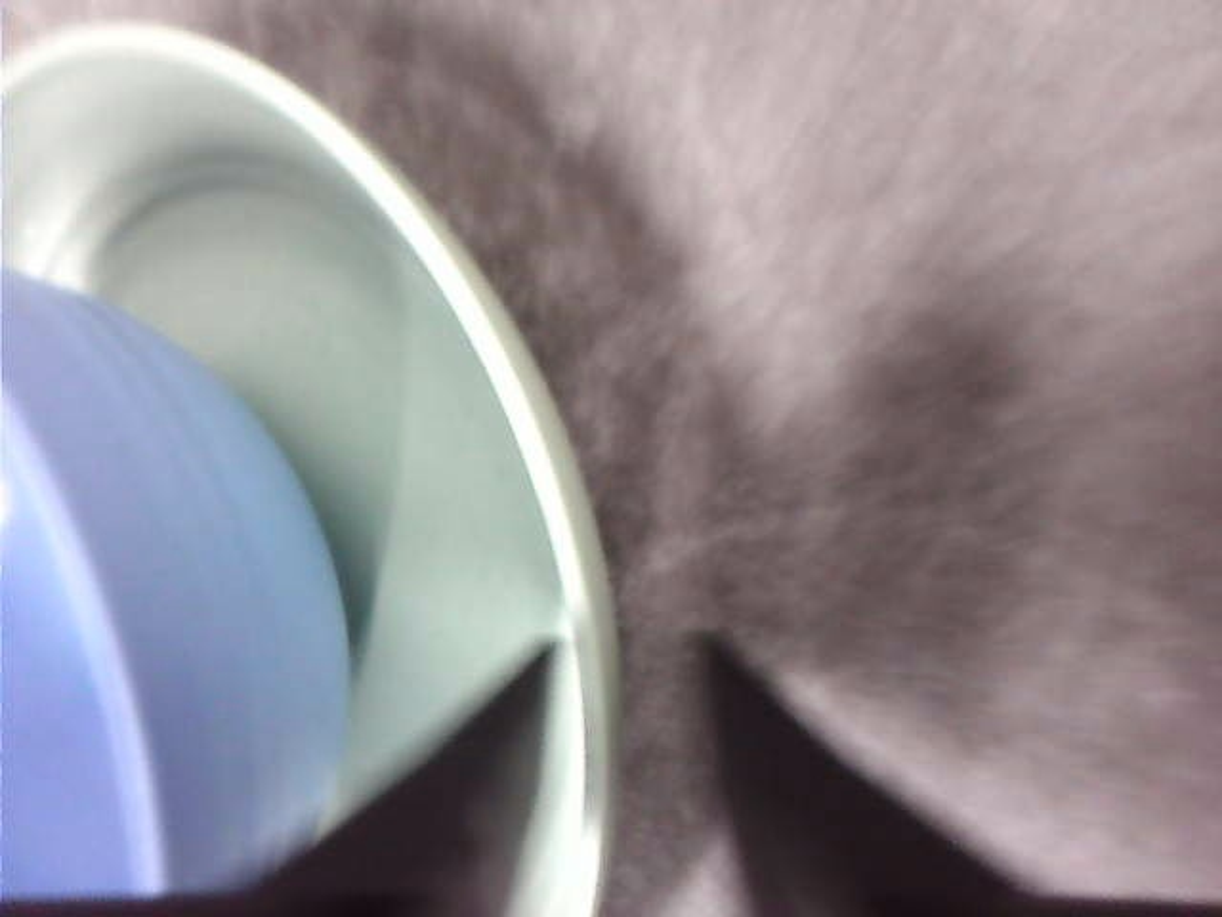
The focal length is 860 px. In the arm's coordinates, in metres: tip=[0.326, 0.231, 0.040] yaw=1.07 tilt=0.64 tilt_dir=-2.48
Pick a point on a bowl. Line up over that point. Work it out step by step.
Bowl: pixel (134, 633)
Going straight down, the gripper lands at: (633, 662)
Error right in the picture ≈ -0.035 m
Error up in the picture ≈ 0.012 m
Picture right, in the arm's axes = (cos(yaw), sin(yaw)) = (cos(1.07), sin(1.07)) = (0.480, 0.877)
Picture up, in the arm's axes = (-sin(yaw), cos(yaw)) = (-0.877, 0.480)
Move = error right * picture right + error up * picture up = -0.035 * (0.480, 0.877) + 0.012 * (-0.877, 0.480) = (-0.027, -0.025) m
New position = tip + move = (0.326, 0.231) + (-0.027, -0.025) = (0.299, 0.206) m
Distance to move = sqrt((-0.027)^2 + (-0.025)^2) = 0.037 m
Lined up before the move (within 0.02 m)? 0.037 >= 0.02, so no
